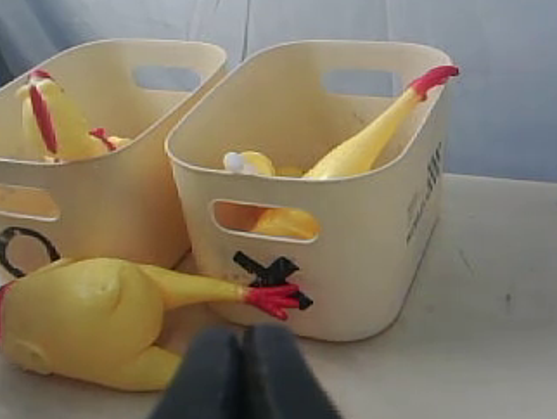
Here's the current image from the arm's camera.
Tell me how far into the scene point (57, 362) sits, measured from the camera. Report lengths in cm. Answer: About 59 cm.
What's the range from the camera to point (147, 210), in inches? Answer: Roughly 26 in from the viewpoint.
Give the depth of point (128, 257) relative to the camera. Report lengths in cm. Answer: Close to 65 cm.
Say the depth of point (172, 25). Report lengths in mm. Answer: Around 1074 mm.
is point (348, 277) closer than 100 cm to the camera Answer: yes
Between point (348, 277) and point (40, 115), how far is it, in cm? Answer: It's about 25 cm.
